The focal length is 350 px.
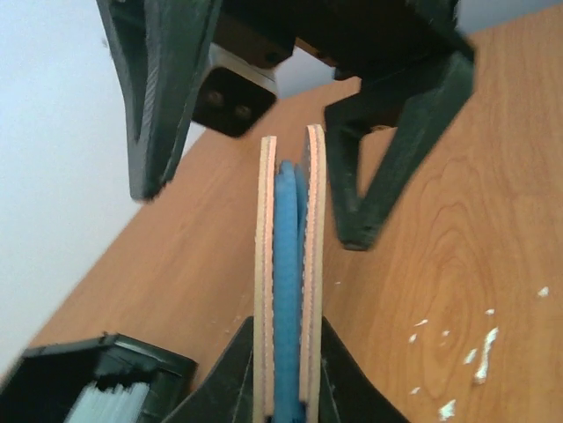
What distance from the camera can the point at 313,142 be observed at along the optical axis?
0.248 ft

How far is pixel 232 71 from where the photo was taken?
14.5 cm

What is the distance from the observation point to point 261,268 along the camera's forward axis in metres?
0.070

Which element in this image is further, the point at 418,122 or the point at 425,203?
the point at 425,203

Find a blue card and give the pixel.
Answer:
(286, 291)

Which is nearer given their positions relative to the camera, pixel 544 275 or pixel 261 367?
pixel 261 367

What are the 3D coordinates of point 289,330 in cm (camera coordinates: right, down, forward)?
(0.2, 2.3, 6.8)

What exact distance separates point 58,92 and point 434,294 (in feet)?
2.135

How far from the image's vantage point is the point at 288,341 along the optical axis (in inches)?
2.67

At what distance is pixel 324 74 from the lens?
676 millimetres

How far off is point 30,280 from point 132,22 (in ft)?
1.876

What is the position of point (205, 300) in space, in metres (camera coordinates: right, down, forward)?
(-0.079, 0.095, 0.369)

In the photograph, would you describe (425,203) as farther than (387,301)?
Yes

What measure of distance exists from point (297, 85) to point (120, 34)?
65.8 cm

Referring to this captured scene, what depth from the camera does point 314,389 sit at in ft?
0.205

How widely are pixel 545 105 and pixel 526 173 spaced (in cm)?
9.4

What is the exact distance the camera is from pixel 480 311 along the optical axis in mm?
218

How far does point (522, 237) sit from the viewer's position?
23.9 cm
